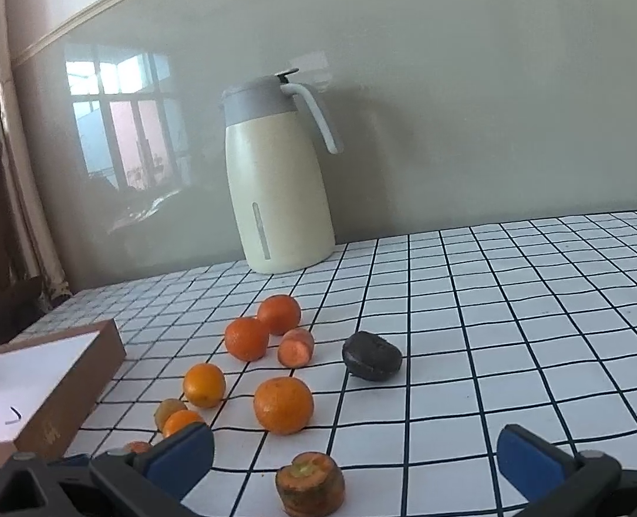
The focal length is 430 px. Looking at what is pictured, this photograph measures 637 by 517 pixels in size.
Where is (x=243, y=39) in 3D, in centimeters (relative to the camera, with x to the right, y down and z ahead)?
(-12.9, -36.9, 66.2)

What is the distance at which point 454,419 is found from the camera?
9.73 inches

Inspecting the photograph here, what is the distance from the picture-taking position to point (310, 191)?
23.62 inches

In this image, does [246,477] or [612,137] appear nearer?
[246,477]

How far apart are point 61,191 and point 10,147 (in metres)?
0.167

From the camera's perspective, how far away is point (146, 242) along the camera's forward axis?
80.2 cm

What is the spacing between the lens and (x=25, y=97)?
768 mm

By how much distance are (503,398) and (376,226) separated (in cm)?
47.4

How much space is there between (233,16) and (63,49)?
39.2 centimetres

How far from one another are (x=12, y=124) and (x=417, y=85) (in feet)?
2.655

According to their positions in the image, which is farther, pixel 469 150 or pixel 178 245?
pixel 178 245

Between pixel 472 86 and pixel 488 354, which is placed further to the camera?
pixel 472 86

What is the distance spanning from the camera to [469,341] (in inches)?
13.17

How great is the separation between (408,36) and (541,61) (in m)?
0.210

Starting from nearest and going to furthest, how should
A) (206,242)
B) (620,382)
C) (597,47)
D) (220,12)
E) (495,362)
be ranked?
(620,382), (495,362), (597,47), (220,12), (206,242)

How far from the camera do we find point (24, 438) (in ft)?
0.818

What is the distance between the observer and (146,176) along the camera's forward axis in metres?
0.764

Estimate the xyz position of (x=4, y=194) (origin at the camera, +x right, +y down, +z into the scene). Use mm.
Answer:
(-678, -165, 764)

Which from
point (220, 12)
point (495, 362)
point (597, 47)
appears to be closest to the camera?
point (495, 362)

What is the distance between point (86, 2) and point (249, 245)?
0.661 meters

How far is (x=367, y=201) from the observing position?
2.287ft

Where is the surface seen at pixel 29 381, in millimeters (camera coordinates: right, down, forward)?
(-359, 133, 437)

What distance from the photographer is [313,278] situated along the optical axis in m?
0.570
